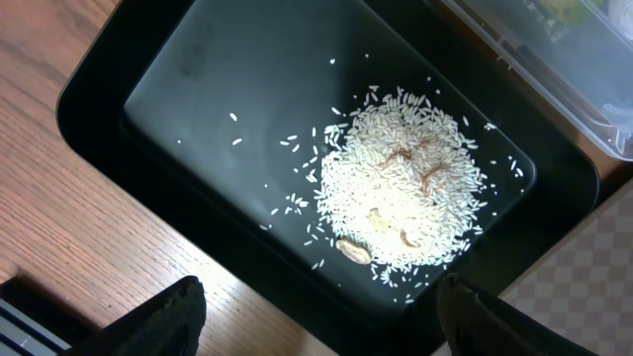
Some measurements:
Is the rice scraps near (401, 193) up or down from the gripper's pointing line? down
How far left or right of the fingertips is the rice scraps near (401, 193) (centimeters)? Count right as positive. 5.5
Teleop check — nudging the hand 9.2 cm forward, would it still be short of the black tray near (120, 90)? yes
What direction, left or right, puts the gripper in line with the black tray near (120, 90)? left
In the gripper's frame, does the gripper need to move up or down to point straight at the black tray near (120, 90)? up
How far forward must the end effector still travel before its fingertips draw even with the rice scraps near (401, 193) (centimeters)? 11.7
